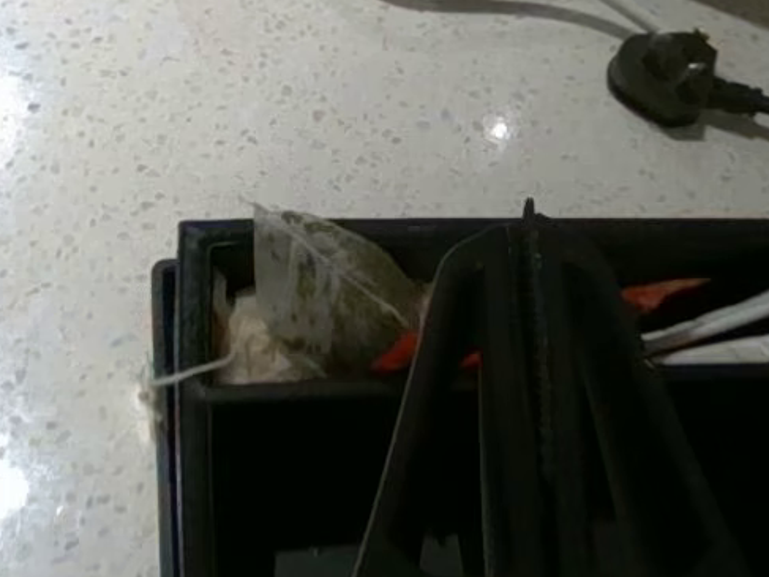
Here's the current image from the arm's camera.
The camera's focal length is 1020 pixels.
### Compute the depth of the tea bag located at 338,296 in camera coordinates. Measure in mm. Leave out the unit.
219

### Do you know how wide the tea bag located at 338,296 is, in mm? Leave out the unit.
36

